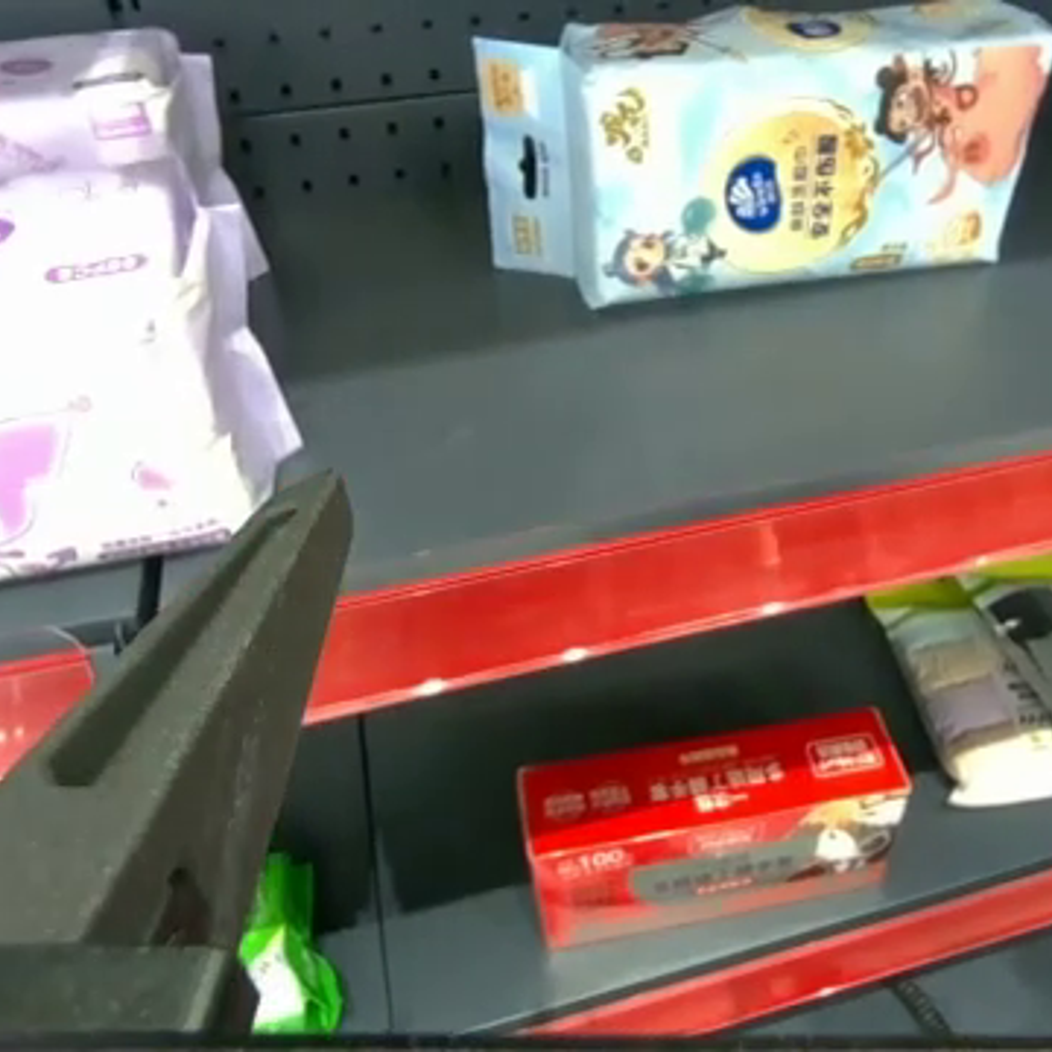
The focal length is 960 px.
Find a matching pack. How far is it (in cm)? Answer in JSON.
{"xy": [770, 147], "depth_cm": 39.8}
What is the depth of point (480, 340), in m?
0.422
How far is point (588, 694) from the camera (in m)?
0.807
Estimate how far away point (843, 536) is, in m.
0.345
